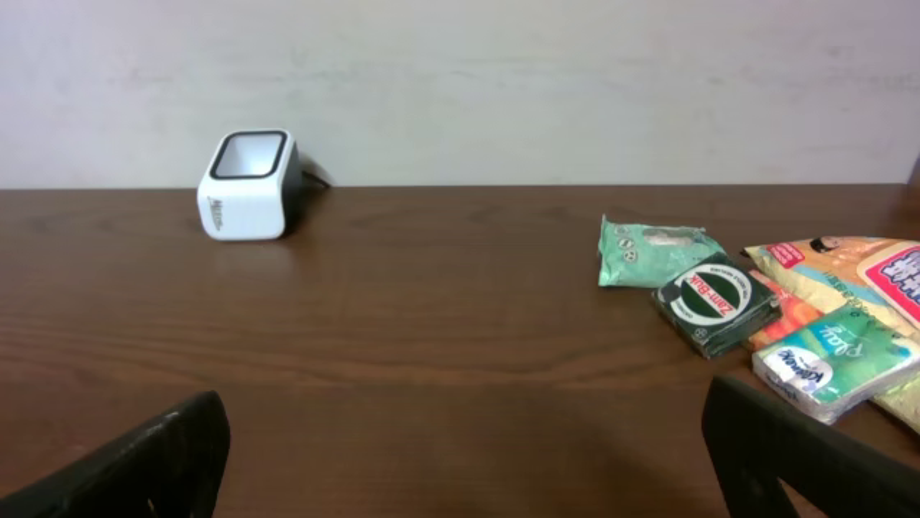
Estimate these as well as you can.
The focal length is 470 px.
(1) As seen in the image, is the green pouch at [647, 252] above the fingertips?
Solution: yes
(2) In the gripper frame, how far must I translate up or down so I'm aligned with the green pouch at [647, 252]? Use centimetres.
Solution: down by 9.6 centimetres
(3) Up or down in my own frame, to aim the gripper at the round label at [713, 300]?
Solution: down
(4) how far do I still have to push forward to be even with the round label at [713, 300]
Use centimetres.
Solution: 23.4 centimetres
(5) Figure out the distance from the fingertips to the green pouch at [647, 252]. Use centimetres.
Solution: 36.0 centimetres
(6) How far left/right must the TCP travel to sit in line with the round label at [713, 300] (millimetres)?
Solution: right by 193 millimetres
